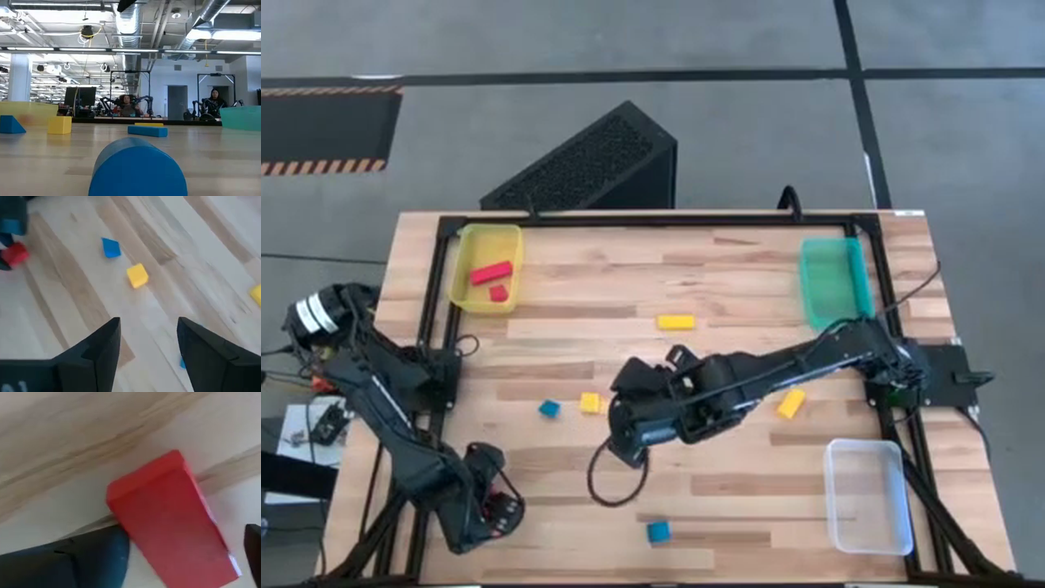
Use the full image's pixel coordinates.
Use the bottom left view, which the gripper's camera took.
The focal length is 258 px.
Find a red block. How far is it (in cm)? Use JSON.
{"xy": [173, 533], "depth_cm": 9.7}
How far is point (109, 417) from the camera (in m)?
0.090
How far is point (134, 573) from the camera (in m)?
0.124
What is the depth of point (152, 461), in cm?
9.7
